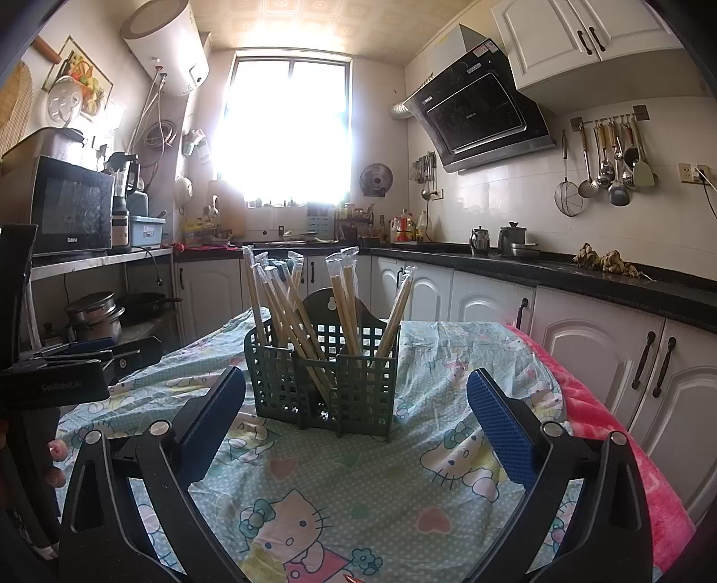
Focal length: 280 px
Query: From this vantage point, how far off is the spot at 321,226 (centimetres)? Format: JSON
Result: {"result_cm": 214.5}
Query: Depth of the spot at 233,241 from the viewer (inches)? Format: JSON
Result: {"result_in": 75.9}
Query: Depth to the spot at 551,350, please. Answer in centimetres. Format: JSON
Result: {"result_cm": 57.3}
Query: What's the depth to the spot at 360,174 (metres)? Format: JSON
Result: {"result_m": 2.170}
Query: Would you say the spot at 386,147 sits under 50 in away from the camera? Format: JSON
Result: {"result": false}
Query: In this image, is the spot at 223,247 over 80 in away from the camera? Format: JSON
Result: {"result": false}
